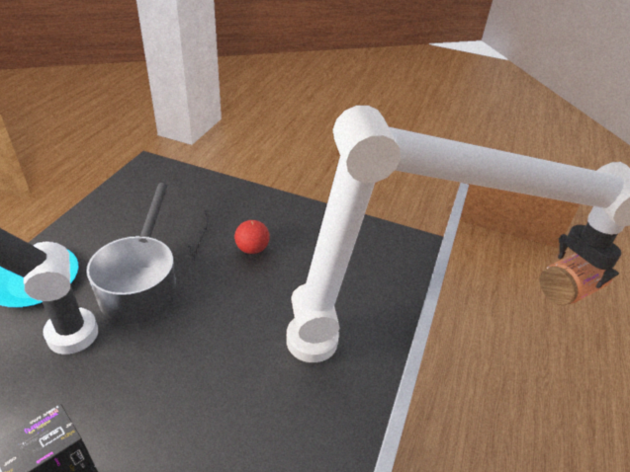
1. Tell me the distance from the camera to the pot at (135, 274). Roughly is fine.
~116 cm
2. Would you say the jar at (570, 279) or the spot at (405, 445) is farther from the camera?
the spot at (405, 445)
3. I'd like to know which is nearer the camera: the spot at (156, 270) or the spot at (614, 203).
the spot at (614, 203)
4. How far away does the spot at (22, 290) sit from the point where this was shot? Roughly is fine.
~110 cm
